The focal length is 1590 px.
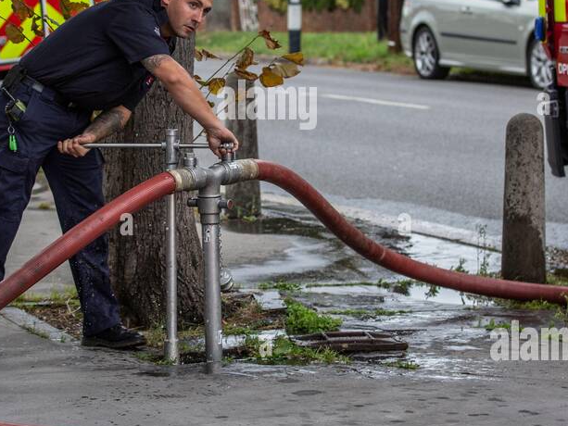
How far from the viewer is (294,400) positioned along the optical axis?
5.86 m

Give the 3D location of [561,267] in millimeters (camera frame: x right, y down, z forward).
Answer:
(1513, 295, 8747)

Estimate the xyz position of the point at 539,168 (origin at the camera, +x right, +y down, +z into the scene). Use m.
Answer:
(1.31, -0.23, 8.20)

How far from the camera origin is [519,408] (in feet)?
18.9

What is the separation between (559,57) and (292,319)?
3558mm

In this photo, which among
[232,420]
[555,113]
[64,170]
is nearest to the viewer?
[232,420]

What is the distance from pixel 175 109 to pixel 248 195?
3.21 meters

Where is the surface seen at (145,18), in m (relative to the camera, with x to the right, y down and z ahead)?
(-0.54, -0.77, 6.25)

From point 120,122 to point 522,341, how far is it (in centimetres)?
198

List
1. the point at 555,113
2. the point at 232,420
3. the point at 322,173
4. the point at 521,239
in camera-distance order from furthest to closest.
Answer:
the point at 322,173
the point at 555,113
the point at 521,239
the point at 232,420

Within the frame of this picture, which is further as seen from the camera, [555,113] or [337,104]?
[337,104]

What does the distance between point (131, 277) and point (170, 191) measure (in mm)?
1276

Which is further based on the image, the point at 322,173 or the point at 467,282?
the point at 322,173

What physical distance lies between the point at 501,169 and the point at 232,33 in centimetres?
1820

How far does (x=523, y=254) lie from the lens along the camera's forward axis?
26.4 ft

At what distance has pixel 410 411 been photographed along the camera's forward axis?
225 inches

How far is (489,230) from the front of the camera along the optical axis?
10.3 m

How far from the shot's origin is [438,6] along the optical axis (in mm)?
20416

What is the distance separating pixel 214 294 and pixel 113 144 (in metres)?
0.72

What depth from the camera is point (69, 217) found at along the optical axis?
6.77m

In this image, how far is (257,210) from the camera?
34.1 ft

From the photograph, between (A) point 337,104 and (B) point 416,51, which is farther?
(B) point 416,51

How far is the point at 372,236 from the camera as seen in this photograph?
9.84 meters
